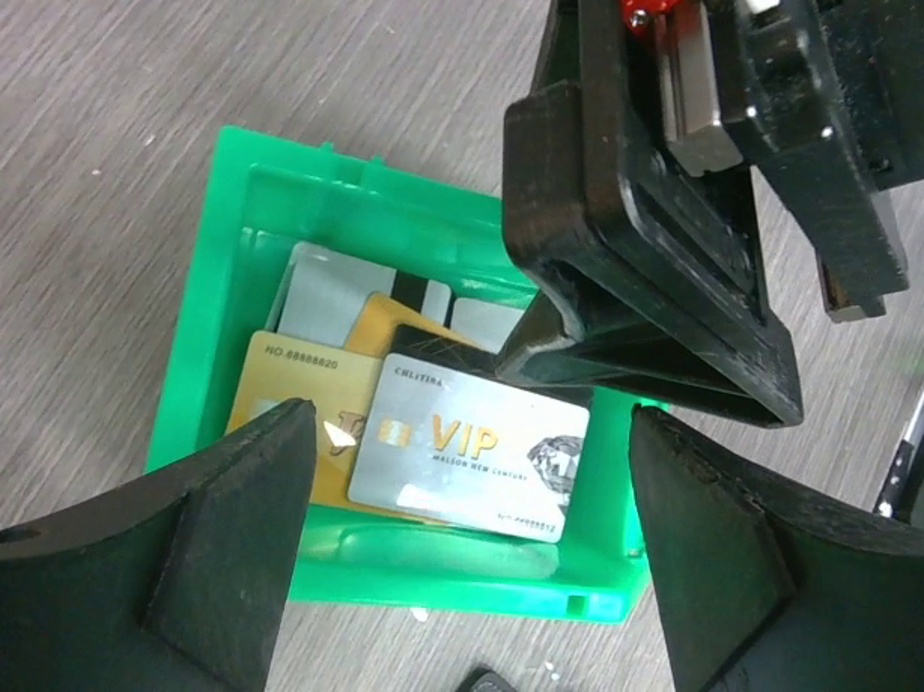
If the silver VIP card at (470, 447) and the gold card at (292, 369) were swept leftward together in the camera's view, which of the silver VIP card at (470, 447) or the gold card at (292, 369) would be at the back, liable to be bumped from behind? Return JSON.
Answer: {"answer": "the silver VIP card"}
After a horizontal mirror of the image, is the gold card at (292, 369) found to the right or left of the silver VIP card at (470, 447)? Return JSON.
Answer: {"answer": "right"}
